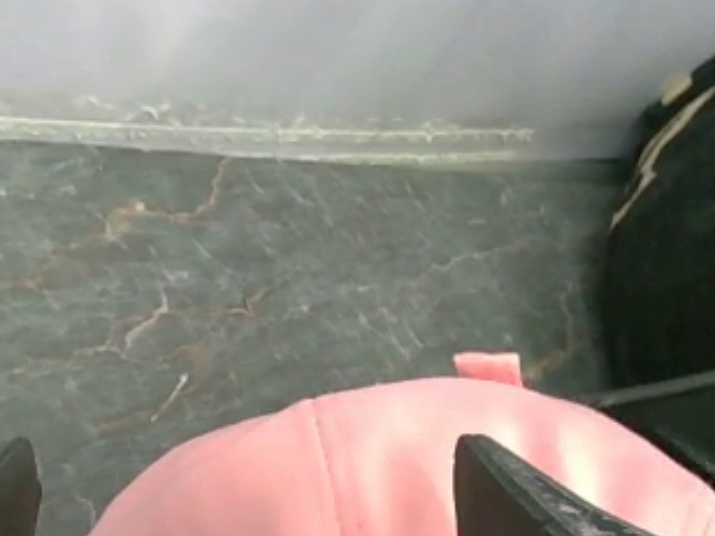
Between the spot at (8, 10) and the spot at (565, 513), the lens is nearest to the spot at (565, 513).
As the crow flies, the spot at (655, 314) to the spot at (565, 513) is 0.439 m.
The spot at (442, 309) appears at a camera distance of 0.549 m.
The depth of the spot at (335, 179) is 0.574 m.
